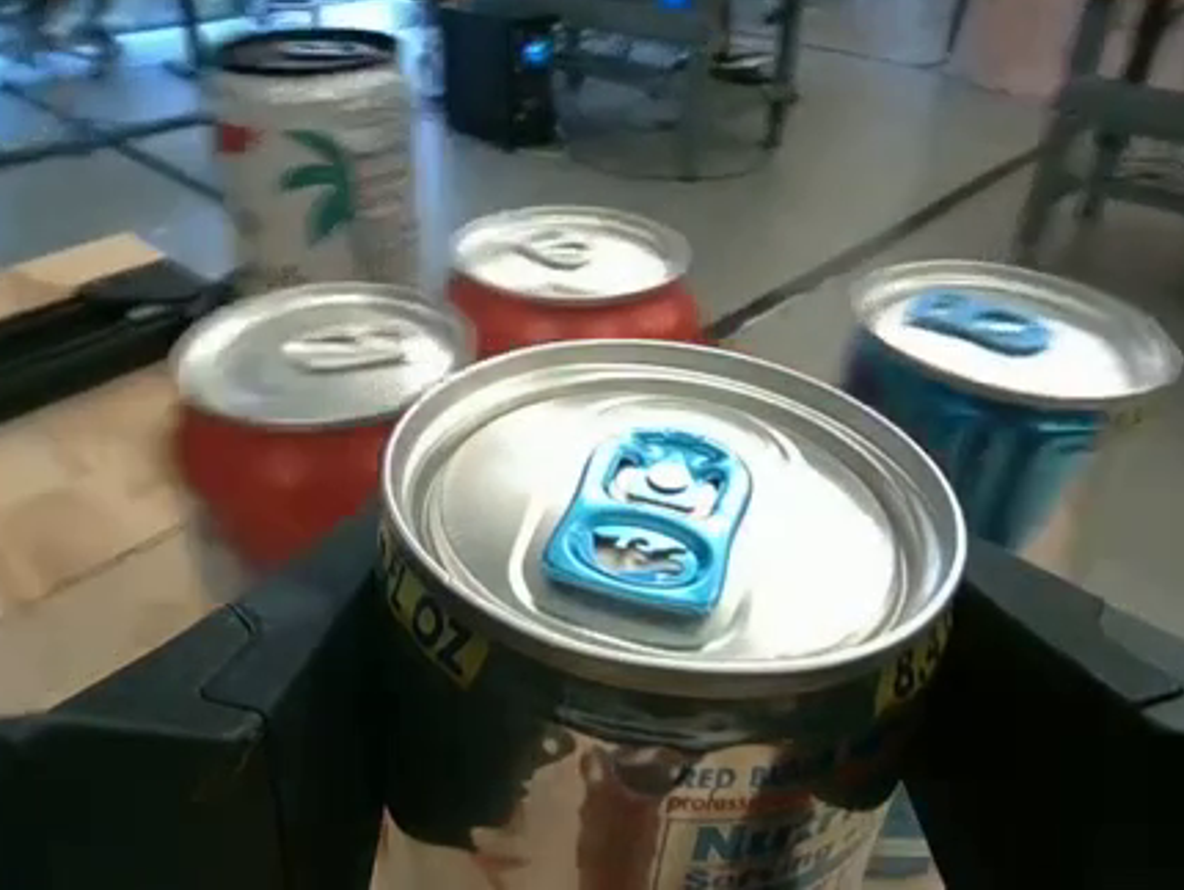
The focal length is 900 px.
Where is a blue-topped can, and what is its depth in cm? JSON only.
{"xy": [1011, 365], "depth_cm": 14.8}
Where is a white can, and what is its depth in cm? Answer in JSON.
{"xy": [309, 92], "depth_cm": 22.7}
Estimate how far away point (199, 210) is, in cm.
288.6
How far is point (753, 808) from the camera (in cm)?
6.6
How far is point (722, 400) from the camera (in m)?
0.10
